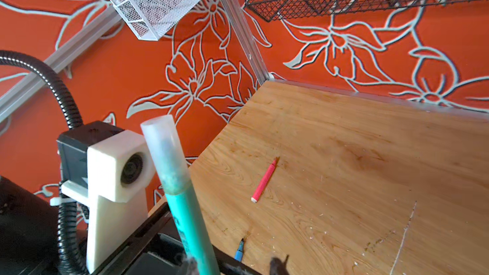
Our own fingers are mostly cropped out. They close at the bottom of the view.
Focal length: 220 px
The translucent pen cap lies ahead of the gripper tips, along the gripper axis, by 3.4 cm.
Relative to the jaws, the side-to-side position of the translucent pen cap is 3.2 cm left.
